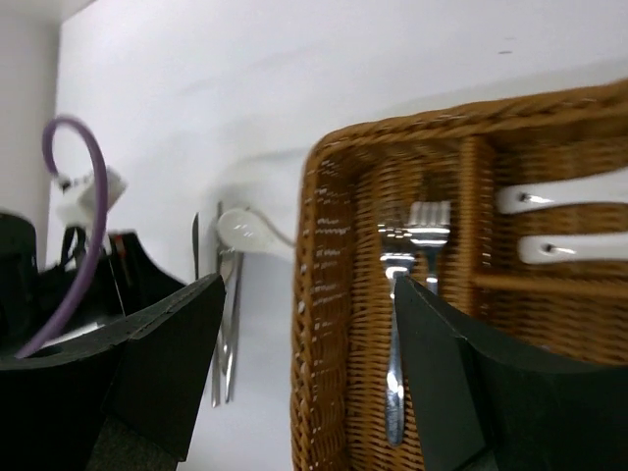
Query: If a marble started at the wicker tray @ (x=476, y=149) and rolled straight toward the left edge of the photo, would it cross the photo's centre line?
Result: Yes
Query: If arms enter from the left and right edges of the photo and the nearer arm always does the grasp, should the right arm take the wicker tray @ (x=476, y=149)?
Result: Yes
